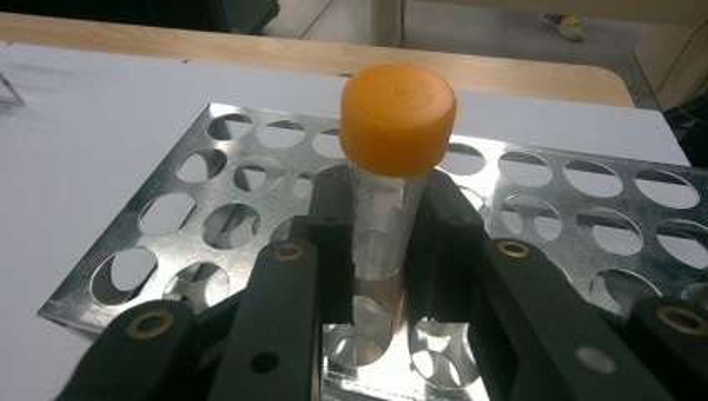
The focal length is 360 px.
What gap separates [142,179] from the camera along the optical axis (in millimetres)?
236

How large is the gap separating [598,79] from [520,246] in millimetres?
352

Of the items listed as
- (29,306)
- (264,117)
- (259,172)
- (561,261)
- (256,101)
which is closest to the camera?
(561,261)

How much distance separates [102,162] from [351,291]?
243 mm

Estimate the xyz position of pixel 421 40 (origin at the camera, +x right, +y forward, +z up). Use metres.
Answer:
(0.344, 1.827, 0.805)

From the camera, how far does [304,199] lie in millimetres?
122

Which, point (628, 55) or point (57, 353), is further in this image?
point (628, 55)

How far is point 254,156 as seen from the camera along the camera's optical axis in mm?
137

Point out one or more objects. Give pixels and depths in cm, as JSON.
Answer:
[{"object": "orange-capped tube", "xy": [393, 167], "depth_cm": 6.2}]

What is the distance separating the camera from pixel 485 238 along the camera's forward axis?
0.258ft

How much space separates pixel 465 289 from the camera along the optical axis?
81 millimetres

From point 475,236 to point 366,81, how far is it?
40mm

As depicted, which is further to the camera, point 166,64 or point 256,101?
point 166,64

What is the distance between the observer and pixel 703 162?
43.04 inches

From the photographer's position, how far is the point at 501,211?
0.389ft

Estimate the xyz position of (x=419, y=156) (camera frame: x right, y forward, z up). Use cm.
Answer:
(1.1, 6.0, 0.7)

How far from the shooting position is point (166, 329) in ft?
0.187

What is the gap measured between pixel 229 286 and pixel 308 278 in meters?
0.043
